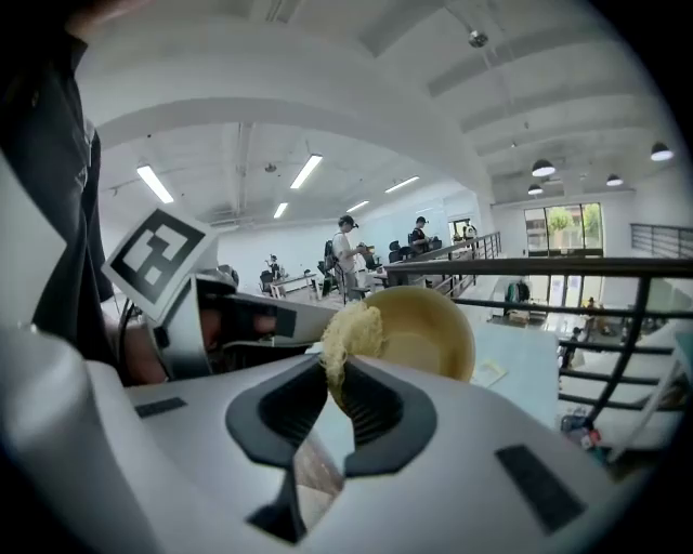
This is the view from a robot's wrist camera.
Comparing the yellowish scrubber at x=350, y=331 and pixel x=375, y=149, the smaller distance from the camera belongs to the yellowish scrubber at x=350, y=331.
Measured point to point, the yellowish scrubber at x=350, y=331 and pixel x=375, y=149 are 4.53 metres apart.
Of pixel x=218, y=157 and pixel x=306, y=317, the one farther from the camera is pixel x=218, y=157.
Of pixel x=456, y=170 and pixel x=290, y=154, the one nearer the lens is pixel x=456, y=170.
The distance separating pixel x=218, y=157 and pixel x=290, y=154 is roughly 1.50 metres.
In this image, the depth of pixel x=250, y=161 is roughly 2.82 metres.
The real-world distance between pixel x=306, y=317 and pixel x=250, y=161 is approximately 4.08 metres.
